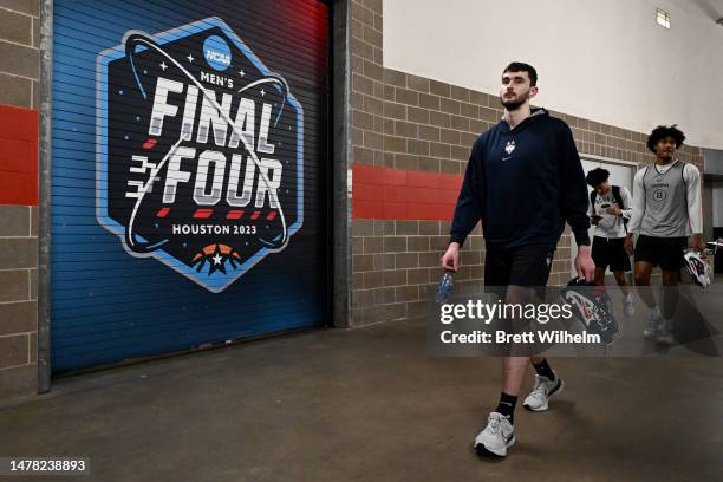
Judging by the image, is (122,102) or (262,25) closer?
(122,102)

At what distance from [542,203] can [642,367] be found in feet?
6.13

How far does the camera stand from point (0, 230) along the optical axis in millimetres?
2703

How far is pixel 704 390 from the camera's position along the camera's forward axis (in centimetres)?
290

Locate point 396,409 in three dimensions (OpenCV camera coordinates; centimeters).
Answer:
(18, 85, 263)

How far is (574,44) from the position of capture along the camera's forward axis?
722 cm

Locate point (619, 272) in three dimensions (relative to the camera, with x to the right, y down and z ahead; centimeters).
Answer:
(257, 31, 519)

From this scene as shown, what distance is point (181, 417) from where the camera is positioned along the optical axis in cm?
251

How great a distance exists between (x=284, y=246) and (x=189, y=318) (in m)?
1.04

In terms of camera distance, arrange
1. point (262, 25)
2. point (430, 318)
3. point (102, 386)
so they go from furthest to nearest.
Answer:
point (430, 318)
point (262, 25)
point (102, 386)

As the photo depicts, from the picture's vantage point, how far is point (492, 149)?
2383mm

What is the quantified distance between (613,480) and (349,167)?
3.50m

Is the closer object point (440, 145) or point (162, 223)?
point (162, 223)

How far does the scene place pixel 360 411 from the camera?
259 cm

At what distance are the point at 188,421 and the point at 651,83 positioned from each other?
357 inches

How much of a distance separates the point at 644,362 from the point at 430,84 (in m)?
3.42

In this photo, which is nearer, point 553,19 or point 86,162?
point 86,162

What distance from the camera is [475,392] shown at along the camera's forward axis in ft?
9.55

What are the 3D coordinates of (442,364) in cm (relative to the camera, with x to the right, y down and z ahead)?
(55, 84, 356)

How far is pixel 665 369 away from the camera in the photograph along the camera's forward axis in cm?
338

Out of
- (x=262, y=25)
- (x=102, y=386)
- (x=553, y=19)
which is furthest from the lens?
(x=553, y=19)

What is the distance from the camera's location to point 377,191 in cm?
510

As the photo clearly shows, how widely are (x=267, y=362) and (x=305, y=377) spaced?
495 mm
